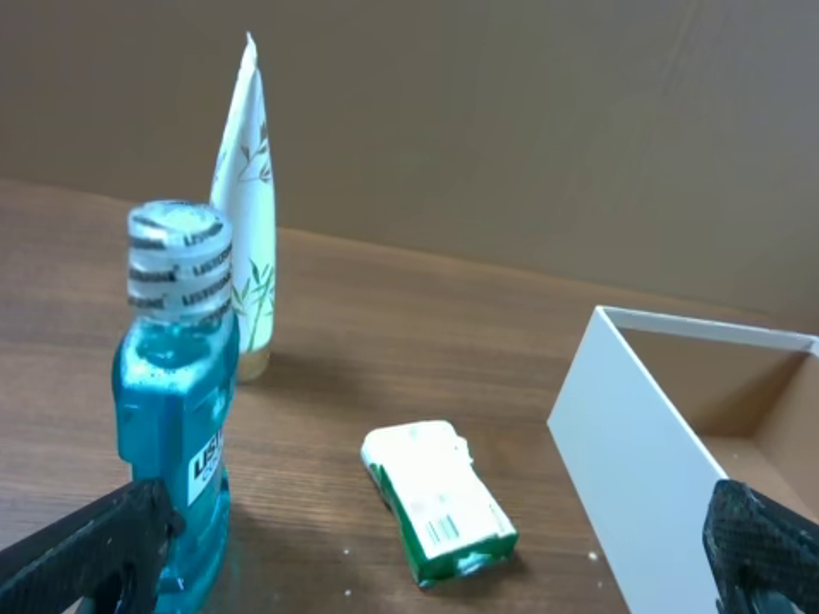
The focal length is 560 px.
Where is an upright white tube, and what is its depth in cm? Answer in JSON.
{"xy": [248, 204], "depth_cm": 32.0}
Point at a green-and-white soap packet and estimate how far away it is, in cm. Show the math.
Location: (438, 498)
Opposite edges: (408, 424), (473, 573)
Size in the image = sqrt((473 - 408)^2 + (573 - 424)^2) = 163 px
Real size: about 9.0 cm
Distance from the camera = focal length * real size / size in the image = 560 * 9.0 / 163 = 30.9 cm
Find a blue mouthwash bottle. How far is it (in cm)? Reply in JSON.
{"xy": [172, 403], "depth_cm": 17.3}
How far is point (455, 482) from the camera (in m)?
0.299
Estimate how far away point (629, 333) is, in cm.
37.8
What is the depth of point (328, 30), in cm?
49.7
